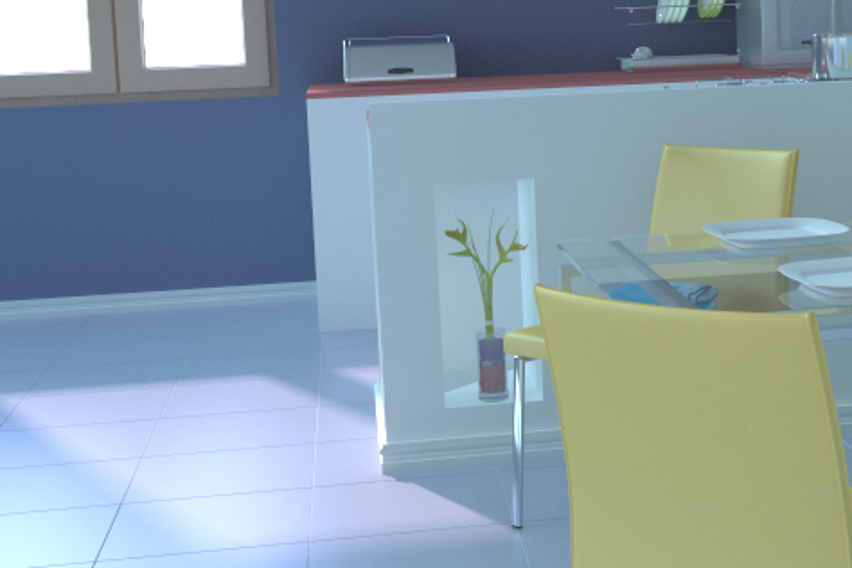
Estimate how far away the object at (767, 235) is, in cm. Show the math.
Opposite edges: (711, 235), (848, 227)
Real span ≈ 22.8 cm
Span in pixels = √((848 - 711)² + (235 - 227)²) = 137 px
Focal length ≈ 1590 px
Depth = focal length × real span / span in pixels = 1590 × 22.8 / 137 = 264.6 cm
